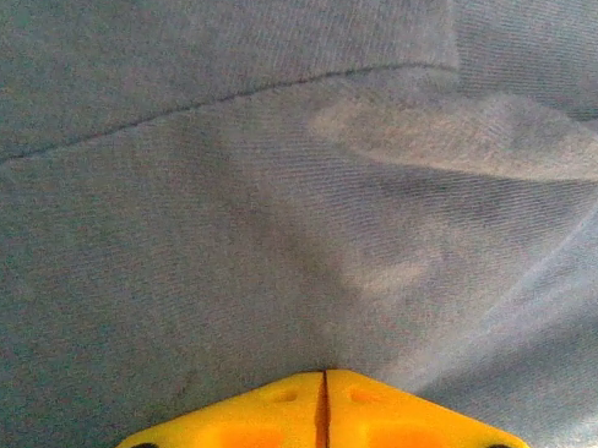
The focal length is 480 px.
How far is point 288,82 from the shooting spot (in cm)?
7.0

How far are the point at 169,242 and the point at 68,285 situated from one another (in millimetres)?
16

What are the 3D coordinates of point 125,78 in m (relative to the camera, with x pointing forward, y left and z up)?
(0.062, 0.022, 0.019)

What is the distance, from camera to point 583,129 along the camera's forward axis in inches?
3.75

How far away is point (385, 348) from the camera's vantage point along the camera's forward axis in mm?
94

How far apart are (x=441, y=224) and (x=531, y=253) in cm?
2.6

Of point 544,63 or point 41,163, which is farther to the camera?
point 544,63

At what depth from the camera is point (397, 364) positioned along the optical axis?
0.10 m

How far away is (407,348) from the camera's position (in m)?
0.10

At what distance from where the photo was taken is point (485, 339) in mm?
110

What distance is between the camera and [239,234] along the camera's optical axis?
0.264 ft

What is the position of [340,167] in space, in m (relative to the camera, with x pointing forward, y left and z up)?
(0.081, -0.007, 0.010)

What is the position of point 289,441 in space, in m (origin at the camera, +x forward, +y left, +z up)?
(0.066, 0.001, -0.030)

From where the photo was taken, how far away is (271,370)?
88 millimetres

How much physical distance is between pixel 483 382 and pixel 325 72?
85mm

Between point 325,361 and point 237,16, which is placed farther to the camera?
point 325,361

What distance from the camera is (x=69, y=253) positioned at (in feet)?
0.23

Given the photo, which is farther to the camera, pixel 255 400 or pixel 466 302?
pixel 466 302

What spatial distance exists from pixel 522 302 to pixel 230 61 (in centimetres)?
8.6

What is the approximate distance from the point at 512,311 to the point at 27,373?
9.8 cm
